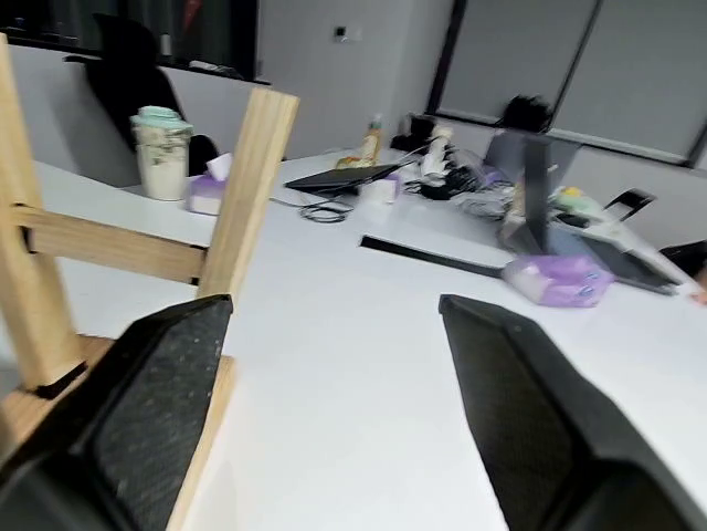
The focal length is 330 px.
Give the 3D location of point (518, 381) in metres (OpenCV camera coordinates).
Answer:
(0.031, 0.018, 0.062)

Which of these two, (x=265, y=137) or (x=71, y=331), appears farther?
(x=71, y=331)

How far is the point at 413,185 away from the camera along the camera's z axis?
100.2 centimetres

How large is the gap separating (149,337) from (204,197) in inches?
22.53

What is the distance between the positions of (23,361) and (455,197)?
0.958 m

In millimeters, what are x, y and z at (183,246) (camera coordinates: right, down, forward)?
(-88, -20, 179)

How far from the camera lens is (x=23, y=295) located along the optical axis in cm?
18.1

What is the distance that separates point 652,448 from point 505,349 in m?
0.025

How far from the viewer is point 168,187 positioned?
0.599 m

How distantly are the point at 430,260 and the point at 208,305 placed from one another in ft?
1.587

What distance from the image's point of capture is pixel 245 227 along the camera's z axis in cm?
16.7

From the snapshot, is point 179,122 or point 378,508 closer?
point 378,508

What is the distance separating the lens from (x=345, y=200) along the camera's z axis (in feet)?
2.496

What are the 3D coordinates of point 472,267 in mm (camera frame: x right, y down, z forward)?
(200, -28, 543)

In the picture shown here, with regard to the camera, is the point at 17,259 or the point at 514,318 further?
the point at 17,259

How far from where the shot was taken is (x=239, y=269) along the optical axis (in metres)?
0.177

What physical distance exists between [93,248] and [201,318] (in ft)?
0.469

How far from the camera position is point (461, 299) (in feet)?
0.307

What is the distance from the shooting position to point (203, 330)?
8.2 cm

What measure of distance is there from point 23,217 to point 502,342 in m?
0.228

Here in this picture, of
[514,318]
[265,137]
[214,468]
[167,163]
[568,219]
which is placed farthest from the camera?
[568,219]

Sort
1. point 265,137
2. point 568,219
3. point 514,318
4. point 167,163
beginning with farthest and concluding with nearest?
point 568,219 > point 167,163 > point 265,137 > point 514,318

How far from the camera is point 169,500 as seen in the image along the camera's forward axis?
6.6cm
